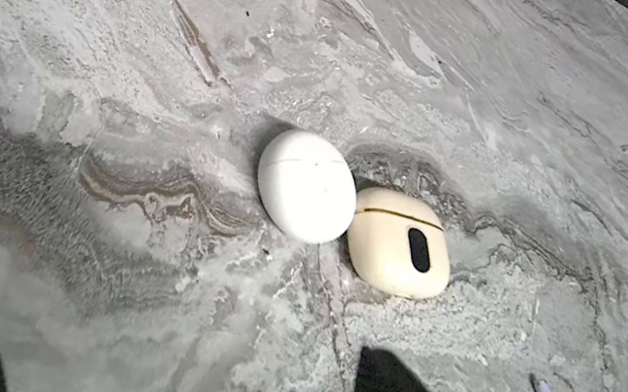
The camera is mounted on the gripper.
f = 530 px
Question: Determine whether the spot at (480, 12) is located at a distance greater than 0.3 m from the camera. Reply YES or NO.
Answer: YES

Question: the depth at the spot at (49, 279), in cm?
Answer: ~17.9 cm

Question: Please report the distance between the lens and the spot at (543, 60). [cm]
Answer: ~50.1 cm

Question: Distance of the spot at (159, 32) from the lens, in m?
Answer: ~0.243 m

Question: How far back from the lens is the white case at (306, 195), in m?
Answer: ~0.247 m

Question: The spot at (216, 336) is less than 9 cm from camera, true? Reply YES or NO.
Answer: NO

